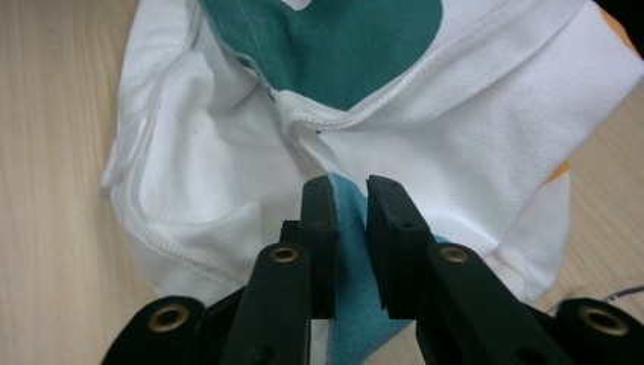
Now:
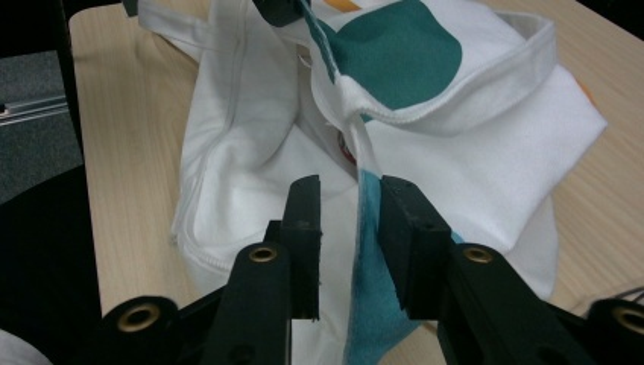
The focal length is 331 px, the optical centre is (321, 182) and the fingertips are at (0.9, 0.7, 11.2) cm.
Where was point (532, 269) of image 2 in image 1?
[537, 258]
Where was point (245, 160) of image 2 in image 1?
[211, 99]
